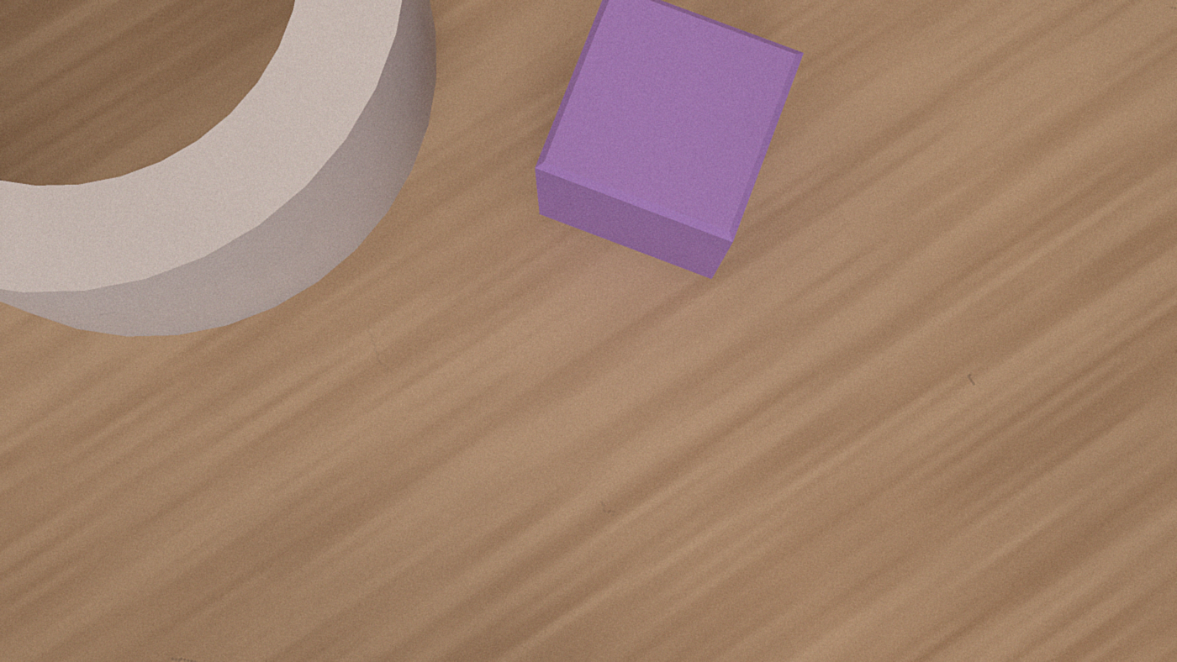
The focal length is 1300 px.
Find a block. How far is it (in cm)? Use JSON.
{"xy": [663, 131], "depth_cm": 21.9}
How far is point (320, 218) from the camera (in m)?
0.222
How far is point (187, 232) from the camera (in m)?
0.203
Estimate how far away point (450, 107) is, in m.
0.256
